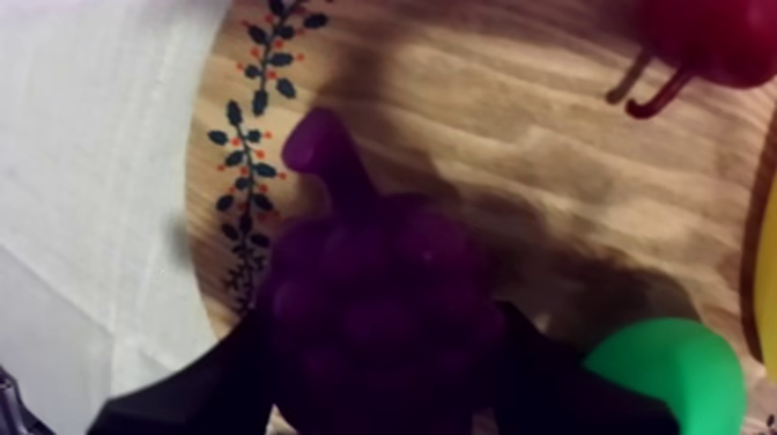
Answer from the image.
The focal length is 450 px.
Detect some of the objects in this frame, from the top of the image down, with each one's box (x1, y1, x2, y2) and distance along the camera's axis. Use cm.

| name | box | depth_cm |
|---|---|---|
| round wooden board | [186, 0, 777, 433] | 14.0 |
| white tablecloth | [0, 0, 229, 435] | 18.3 |
| red toy cherry | [627, 0, 777, 119] | 8.7 |
| green plastic toy | [585, 319, 747, 435] | 10.0 |

